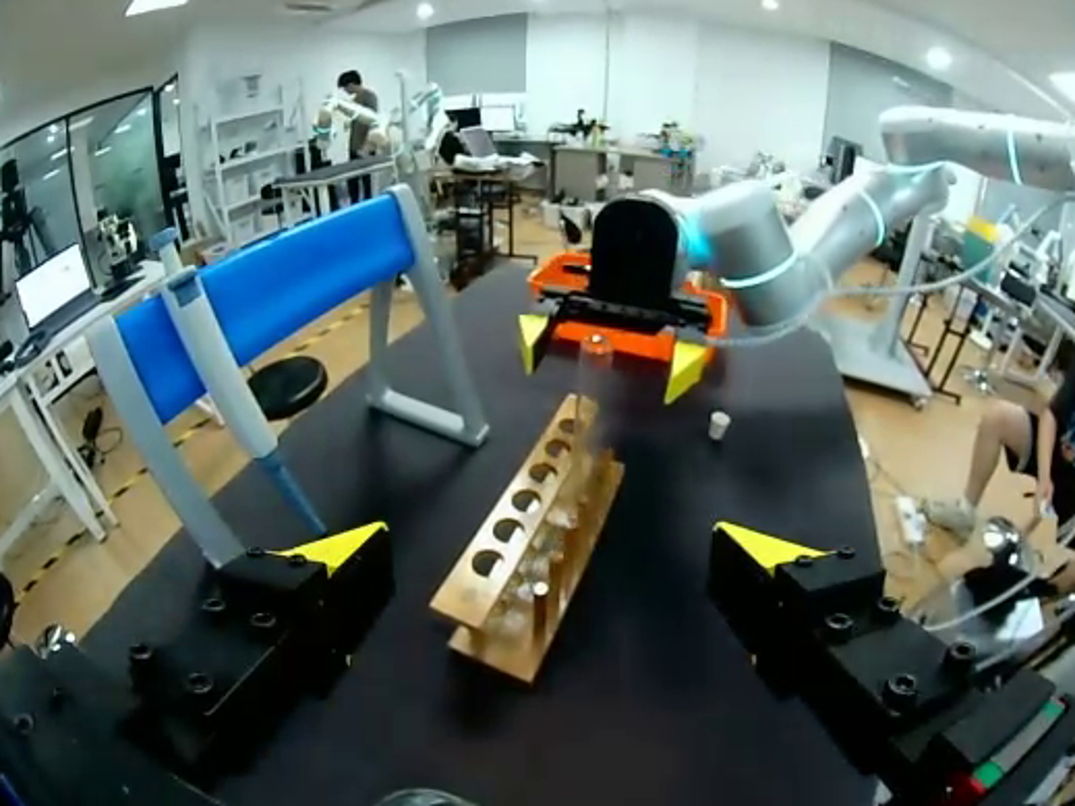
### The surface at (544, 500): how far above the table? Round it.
around 9 cm

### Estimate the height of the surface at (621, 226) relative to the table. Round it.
around 25 cm

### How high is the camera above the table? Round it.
around 34 cm

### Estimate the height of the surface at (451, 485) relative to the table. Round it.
around 0 cm

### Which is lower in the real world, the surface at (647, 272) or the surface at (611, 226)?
the surface at (647, 272)

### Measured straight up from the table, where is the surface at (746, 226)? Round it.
around 25 cm

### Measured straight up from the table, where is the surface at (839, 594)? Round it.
around 27 cm

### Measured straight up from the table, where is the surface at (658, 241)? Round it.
around 24 cm

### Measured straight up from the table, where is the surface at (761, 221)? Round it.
around 26 cm

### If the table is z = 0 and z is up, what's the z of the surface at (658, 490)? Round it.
around 0 cm

